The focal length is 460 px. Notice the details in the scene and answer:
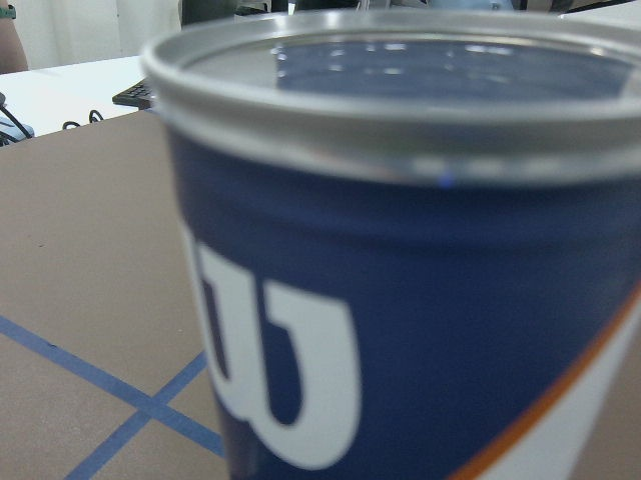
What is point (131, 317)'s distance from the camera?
31.8 centimetres

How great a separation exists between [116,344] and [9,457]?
0.084 meters

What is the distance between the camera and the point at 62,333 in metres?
0.298

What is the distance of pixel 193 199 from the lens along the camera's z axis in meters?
0.201

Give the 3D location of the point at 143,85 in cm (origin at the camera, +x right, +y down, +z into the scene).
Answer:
(-43.6, -38.7, 114.5)

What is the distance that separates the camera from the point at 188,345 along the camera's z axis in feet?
0.989

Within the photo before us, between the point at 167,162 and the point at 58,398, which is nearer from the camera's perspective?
the point at 58,398

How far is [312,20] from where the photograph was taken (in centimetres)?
24.5

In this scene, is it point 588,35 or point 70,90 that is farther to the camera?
point 70,90

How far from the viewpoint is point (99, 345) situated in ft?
0.961

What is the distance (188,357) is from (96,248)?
151 mm

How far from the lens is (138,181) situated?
495 millimetres

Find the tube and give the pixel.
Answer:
[402, 331]

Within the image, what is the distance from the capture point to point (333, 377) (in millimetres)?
141

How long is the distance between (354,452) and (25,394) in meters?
0.210

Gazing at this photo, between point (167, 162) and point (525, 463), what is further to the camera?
point (167, 162)

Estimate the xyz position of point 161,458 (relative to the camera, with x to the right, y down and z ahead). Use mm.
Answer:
(-80, 109, 233)

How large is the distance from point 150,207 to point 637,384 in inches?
16.75
